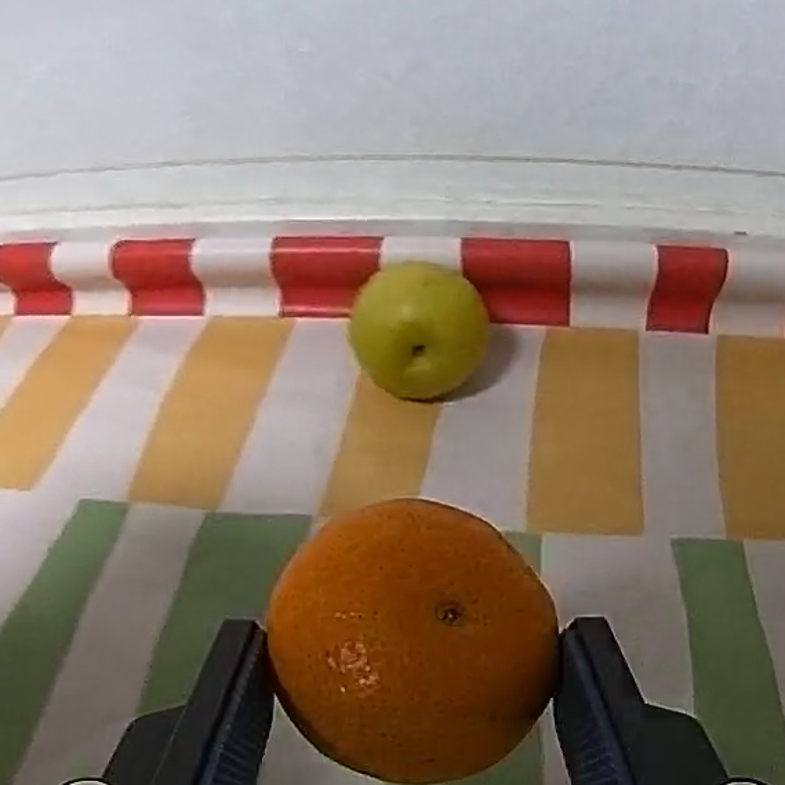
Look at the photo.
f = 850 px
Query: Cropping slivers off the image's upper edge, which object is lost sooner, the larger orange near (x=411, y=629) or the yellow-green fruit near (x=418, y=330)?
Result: The yellow-green fruit
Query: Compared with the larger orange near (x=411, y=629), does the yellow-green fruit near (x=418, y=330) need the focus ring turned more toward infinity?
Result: Yes
